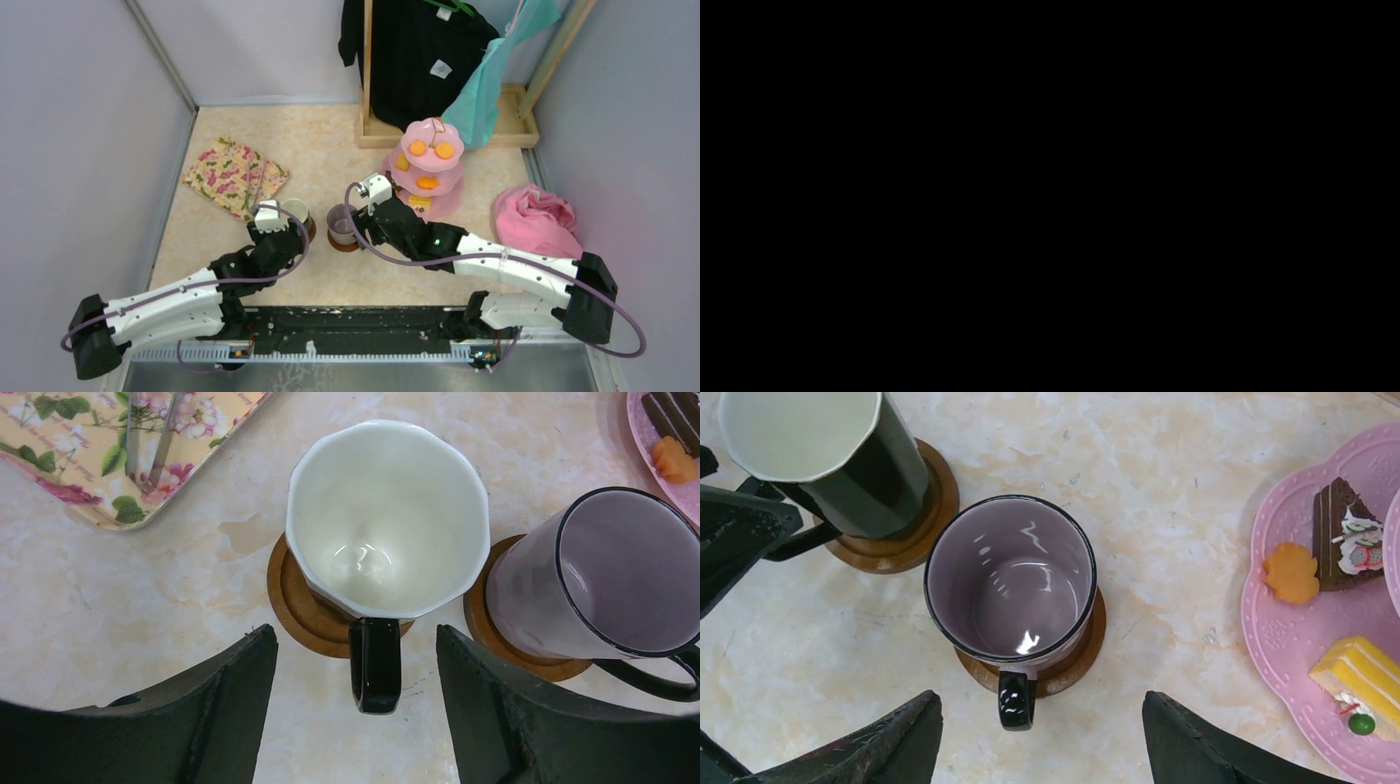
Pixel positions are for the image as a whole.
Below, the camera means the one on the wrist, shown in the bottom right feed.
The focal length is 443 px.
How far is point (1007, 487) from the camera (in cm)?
33.5
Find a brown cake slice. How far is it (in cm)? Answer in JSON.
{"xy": [1343, 530], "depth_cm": 28.0}
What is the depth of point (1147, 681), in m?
0.306
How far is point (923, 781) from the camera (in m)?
0.127
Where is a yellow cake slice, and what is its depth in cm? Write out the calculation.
Pixel: (1374, 686)
Opposite edges: (1362, 705), (1397, 665)
Apparent span = sqrt((1397 - 1362)^2 + (705 - 665)^2) = 53 px
True span ≈ 3.4 cm
Distance = focal length * true span / apparent span = 443 * 3.4 / 53 = 28.4 cm
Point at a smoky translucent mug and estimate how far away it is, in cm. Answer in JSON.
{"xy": [1012, 579], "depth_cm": 28.4}
